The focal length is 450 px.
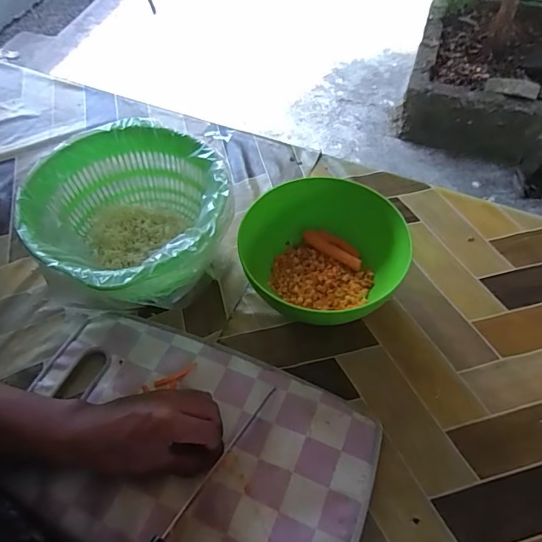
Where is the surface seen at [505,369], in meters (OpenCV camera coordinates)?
(0.259, 0.109, 0.492)

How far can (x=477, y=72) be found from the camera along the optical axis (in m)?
2.027

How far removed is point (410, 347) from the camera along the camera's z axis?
50.4 centimetres

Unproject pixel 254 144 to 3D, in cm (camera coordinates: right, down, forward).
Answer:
(-2.6, -19.6, 69.2)

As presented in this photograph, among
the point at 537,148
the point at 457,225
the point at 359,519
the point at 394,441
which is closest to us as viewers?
the point at 359,519

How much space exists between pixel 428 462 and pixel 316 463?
11.2 cm

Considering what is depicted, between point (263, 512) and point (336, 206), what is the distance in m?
0.340

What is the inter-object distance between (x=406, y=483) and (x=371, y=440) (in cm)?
5.0

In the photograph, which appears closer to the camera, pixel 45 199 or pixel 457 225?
pixel 45 199

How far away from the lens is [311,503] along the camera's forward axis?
0.407 meters

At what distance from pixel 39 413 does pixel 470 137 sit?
2.091 metres

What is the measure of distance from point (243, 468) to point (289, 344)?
0.143 m

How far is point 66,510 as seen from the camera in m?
0.405

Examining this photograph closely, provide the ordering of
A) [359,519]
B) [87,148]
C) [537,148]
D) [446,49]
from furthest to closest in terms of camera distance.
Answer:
[446,49] → [537,148] → [87,148] → [359,519]

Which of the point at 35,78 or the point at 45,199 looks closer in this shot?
the point at 45,199

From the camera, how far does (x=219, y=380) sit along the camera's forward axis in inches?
18.91

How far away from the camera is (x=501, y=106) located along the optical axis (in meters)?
1.888

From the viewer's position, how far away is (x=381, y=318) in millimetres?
520

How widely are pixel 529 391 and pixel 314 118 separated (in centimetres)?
202.0

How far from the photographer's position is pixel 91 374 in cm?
48.5

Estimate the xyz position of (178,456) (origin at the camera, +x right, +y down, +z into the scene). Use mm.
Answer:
(-85, 171, 409)

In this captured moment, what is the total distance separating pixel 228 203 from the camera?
47.6cm

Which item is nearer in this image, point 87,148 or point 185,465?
point 185,465
